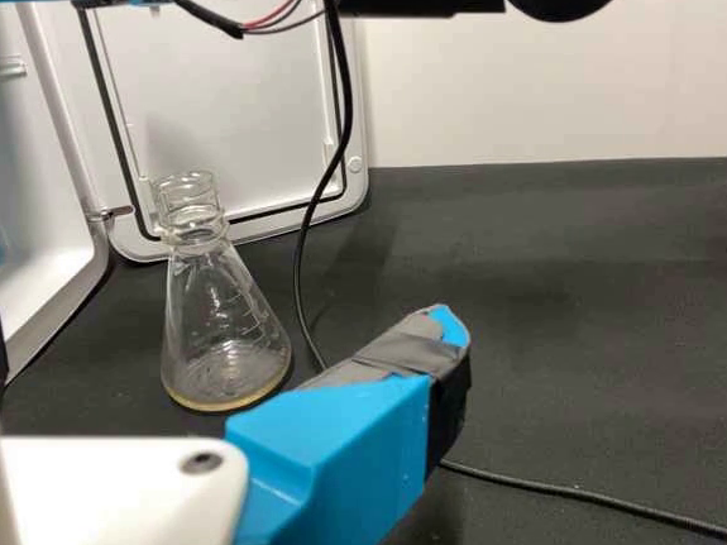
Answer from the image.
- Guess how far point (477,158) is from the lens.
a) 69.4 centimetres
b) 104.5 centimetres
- a
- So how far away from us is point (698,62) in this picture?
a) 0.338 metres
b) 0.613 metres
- b
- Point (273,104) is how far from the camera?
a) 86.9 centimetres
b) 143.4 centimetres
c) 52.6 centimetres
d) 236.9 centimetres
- c
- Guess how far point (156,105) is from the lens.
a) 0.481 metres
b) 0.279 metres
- a
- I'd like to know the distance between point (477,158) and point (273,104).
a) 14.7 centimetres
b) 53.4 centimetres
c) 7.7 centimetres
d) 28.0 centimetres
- d
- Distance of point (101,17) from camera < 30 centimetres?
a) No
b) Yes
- a
